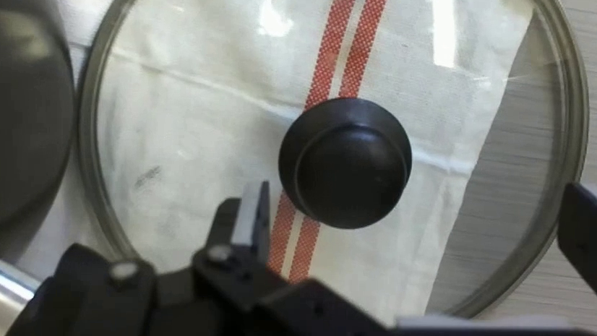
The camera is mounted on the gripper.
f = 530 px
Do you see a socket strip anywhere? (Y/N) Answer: N
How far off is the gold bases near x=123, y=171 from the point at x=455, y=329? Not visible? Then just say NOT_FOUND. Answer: NOT_FOUND
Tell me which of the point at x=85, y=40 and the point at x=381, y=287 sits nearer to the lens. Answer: The point at x=85, y=40
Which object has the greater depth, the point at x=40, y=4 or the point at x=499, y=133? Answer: The point at x=499, y=133
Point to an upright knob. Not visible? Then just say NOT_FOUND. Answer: x=347, y=163
